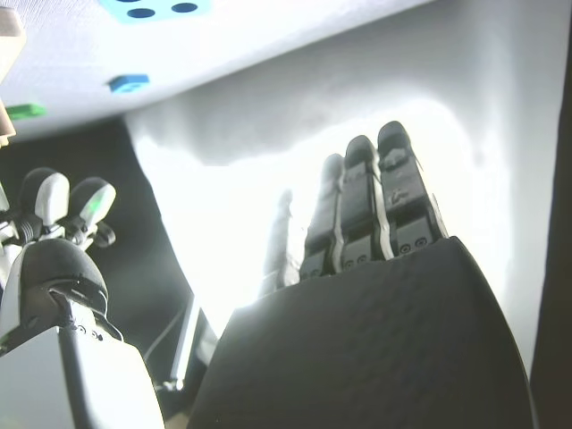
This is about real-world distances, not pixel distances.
> How far does point (510, 264) sit from point (525, 283)? No need to be exact.
22 mm
> checking depth order, point (329, 113) or point (538, 257) nearer the camera?
A: point (329, 113) B: point (538, 257)
B
> How far is point (523, 273) from me, looking through this camera?
A: 131 mm B: 265 mm
B
